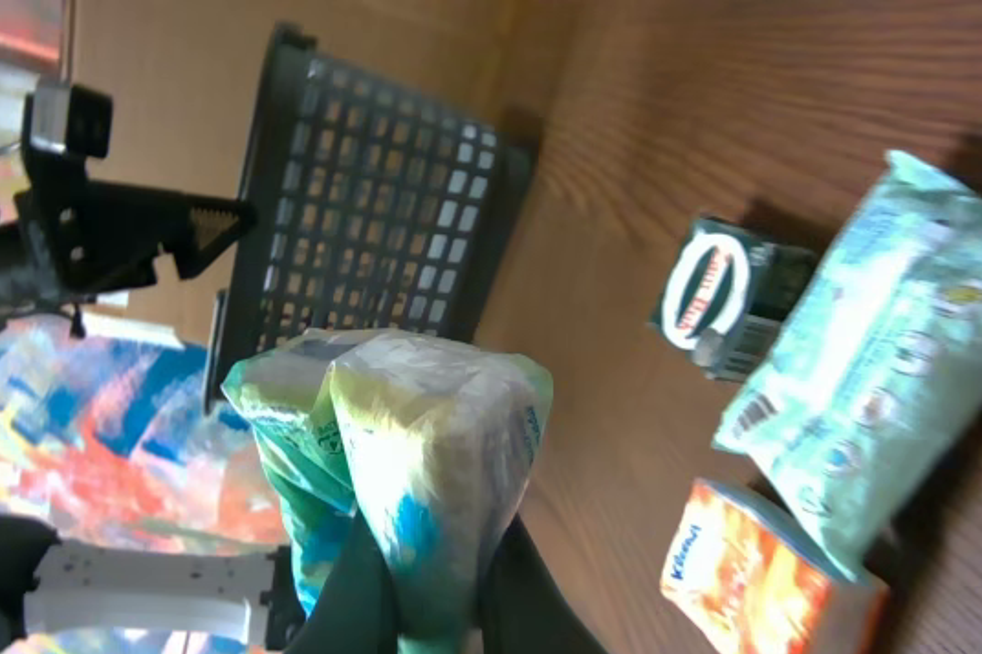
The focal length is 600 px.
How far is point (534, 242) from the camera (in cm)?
57.0
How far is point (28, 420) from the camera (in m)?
1.056
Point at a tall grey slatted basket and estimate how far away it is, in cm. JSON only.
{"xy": [381, 185], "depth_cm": 59.4}
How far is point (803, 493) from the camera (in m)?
0.191
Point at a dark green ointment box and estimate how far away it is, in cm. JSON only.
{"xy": [741, 275], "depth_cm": 25.7}
